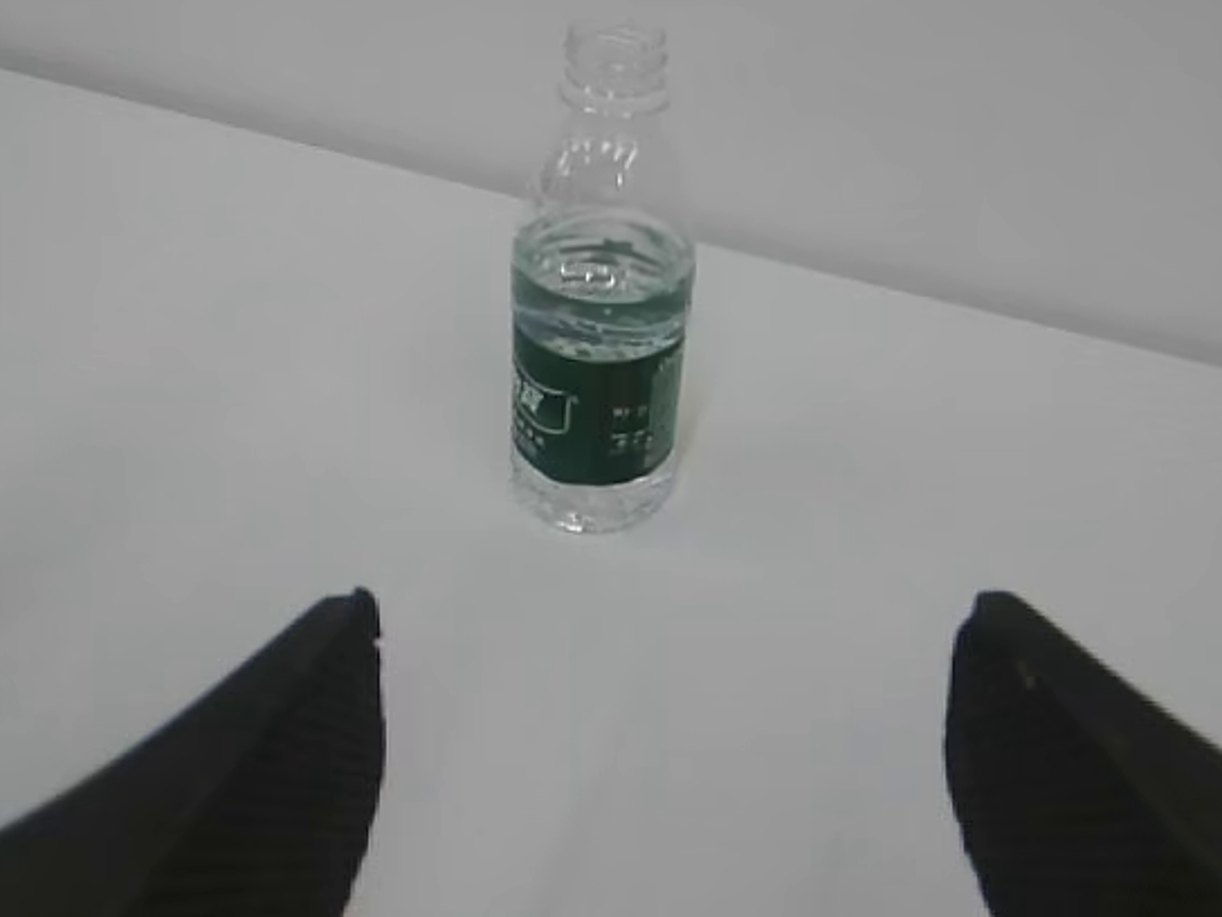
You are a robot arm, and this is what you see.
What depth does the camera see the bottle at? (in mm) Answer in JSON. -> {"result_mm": 337}
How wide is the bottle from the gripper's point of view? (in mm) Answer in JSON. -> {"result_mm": 57}
